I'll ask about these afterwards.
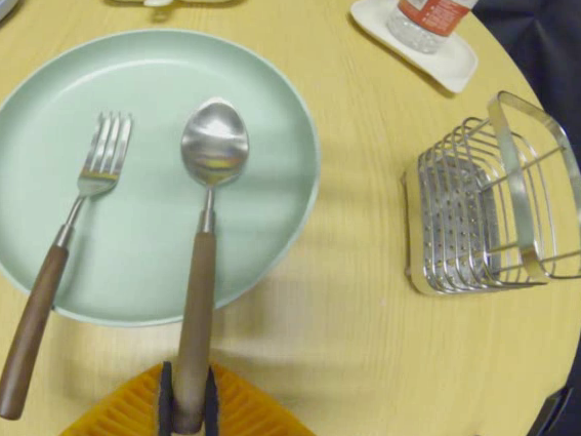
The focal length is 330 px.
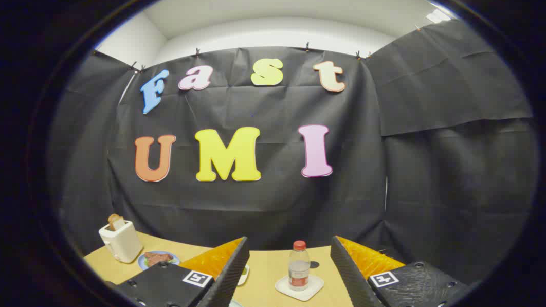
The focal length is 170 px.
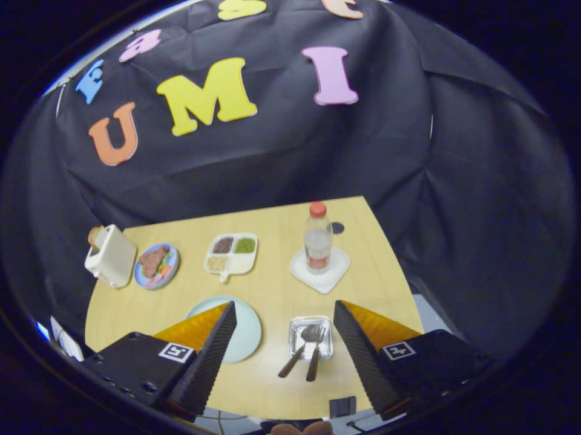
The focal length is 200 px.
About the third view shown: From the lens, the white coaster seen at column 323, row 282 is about 45 centimetres away.
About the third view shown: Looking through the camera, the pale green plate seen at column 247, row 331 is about 35 centimetres away.
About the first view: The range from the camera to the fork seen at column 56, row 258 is 12 centimetres.
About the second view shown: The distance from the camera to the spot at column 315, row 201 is 79 centimetres.
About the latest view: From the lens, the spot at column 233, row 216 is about 72 centimetres away.
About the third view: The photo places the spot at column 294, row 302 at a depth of 41 centimetres.
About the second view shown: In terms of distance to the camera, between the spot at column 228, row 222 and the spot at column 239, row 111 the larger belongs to the spot at column 239, row 111.
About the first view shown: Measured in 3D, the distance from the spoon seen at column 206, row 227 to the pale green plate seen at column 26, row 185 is 11 centimetres.
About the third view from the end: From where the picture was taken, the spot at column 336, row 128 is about 22 centimetres away.
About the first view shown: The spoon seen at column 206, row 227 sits 15 centimetres from the camera.
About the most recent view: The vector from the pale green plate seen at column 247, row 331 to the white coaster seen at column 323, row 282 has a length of 22 centimetres.
